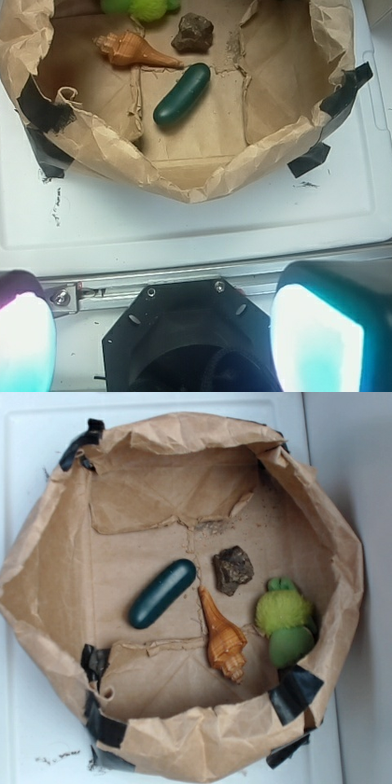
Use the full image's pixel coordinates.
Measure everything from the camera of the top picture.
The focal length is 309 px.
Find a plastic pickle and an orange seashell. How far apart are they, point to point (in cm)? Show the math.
Plastic pickle: at (181, 94), depth ≈ 27.9 cm
Orange seashell: at (133, 48), depth ≈ 27.9 cm
Difference in the image plane ≈ 6.1 cm
Depth difference = 27.9 − 27.9 = 0.0 cm
Straight-line distance = √(difference in the image plane² + depth difference²) = √(6.1² + 0.0²) = 6.1 cm
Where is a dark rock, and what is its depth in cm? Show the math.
Position in the image: (191, 32)
Opposite edges: (188, 52), (202, 16)
Size in the image = √((202 − 188)² + (52 − 16)²) = 39 px
Actual size ≈ 3.5 cm
Depth = focal length × actual size / size in the image = 309 × 3.5 / 39 = 27.7 cm
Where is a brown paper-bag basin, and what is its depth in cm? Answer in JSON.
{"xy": [26, 29], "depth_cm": 19.5}
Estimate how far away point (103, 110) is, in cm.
29.3
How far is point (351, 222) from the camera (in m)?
0.28
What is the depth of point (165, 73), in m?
0.30
